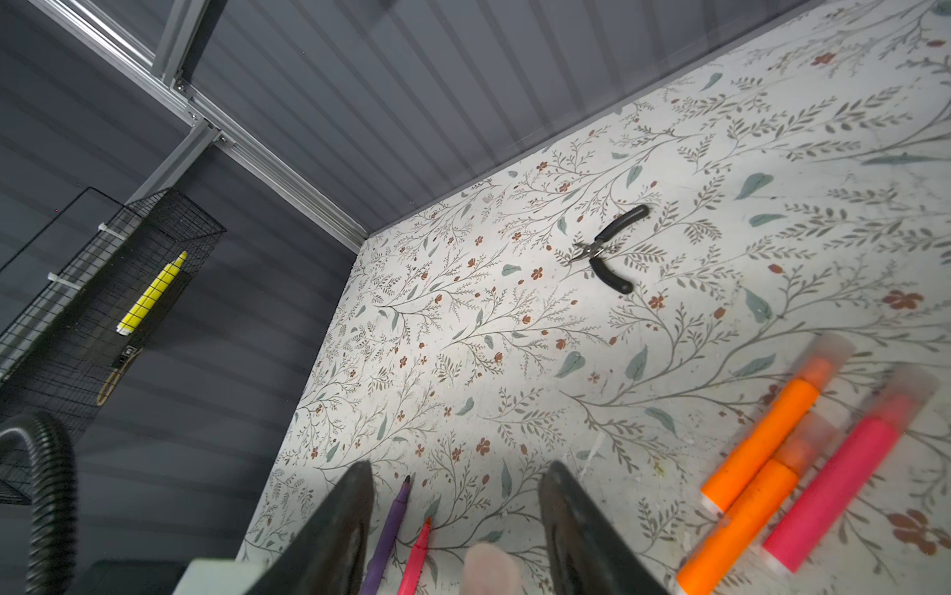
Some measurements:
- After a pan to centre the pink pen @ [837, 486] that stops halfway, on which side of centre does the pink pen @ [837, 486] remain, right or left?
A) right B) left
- A
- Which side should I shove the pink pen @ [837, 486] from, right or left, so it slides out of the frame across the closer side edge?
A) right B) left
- B
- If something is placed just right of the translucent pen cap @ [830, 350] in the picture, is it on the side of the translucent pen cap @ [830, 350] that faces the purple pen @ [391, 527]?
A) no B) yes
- A
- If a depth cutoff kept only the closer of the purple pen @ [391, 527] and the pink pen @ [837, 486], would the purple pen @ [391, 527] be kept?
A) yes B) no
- B
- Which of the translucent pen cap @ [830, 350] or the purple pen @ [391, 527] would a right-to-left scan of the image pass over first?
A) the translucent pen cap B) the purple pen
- A
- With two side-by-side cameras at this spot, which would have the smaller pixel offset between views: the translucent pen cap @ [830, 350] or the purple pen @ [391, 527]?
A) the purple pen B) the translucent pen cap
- A
